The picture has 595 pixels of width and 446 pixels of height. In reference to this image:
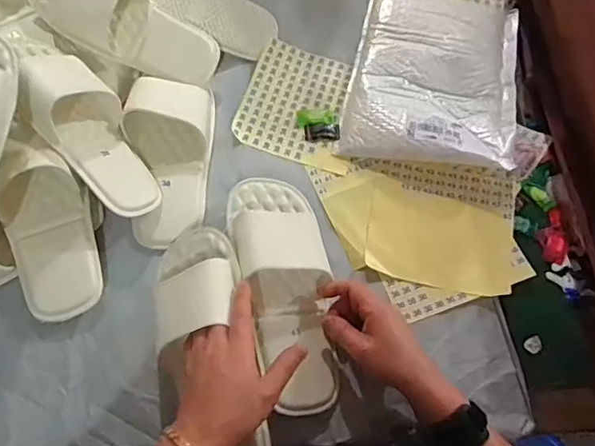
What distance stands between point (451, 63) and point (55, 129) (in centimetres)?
49.9

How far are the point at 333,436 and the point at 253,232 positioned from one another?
0.747 ft

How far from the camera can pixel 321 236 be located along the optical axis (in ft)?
1.95

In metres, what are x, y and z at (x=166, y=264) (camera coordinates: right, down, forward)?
(-0.145, 0.047, 0.557)

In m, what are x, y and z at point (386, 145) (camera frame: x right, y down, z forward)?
(0.109, -0.095, 0.634)

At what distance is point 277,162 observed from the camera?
640 millimetres

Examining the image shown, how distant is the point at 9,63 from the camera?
0.49m

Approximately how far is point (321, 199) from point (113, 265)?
0.844 feet

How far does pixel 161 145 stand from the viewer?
0.62m

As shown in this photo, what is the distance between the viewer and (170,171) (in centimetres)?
61.1

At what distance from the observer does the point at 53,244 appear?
0.55m

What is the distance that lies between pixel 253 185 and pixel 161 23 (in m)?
0.24

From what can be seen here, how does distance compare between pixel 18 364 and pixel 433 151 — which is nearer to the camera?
pixel 18 364

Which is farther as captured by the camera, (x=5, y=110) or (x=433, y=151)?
(x=433, y=151)

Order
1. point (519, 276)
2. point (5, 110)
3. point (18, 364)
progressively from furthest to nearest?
point (519, 276), point (18, 364), point (5, 110)

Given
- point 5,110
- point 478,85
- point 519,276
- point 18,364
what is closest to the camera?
point 5,110

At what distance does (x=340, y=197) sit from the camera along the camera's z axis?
0.62 m

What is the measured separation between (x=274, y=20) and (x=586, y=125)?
41.6cm

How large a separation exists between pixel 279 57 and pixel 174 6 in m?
0.15

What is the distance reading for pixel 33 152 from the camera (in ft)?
1.71

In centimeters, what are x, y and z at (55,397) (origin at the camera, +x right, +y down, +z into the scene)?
(-25.1, 18.1, 51.5)

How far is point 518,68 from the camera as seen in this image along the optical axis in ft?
2.39

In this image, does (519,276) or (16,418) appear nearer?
(16,418)
